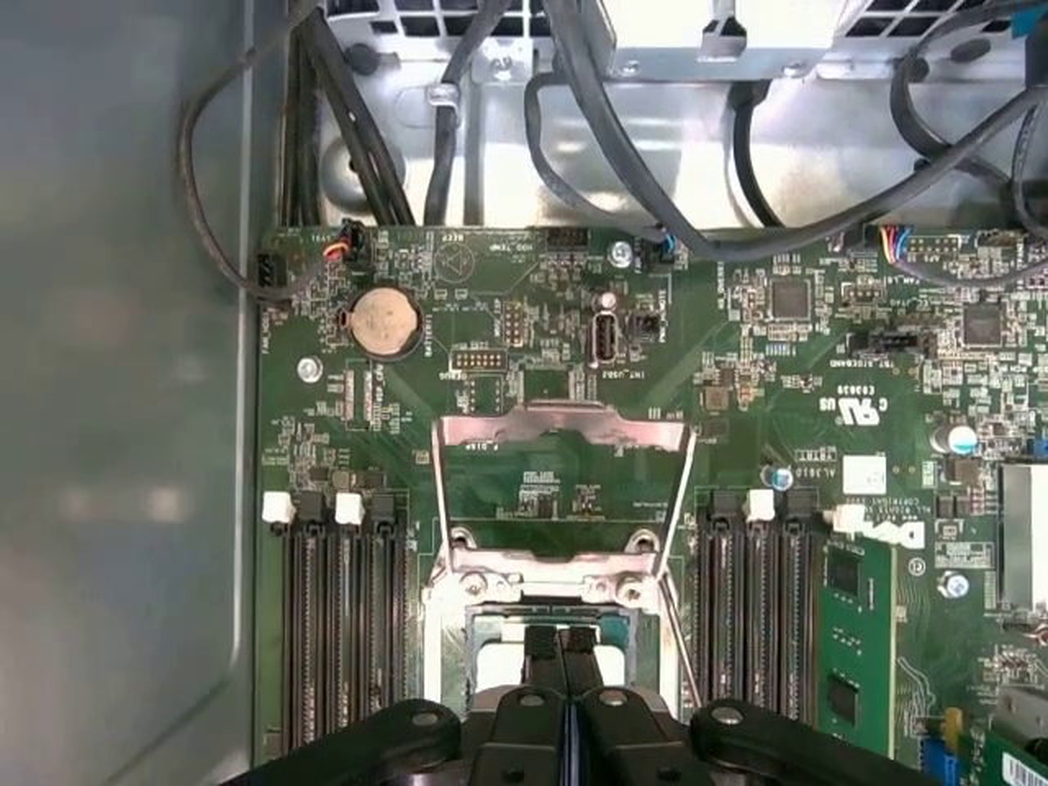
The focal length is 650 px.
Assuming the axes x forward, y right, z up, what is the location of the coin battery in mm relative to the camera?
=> (193, -39, 23)
